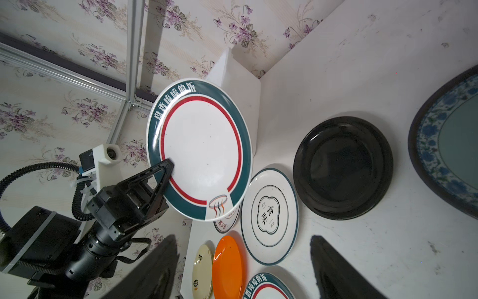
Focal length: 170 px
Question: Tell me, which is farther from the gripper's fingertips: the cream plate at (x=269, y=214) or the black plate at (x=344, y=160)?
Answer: The cream plate

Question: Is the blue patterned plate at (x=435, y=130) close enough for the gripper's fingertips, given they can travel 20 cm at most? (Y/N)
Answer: N

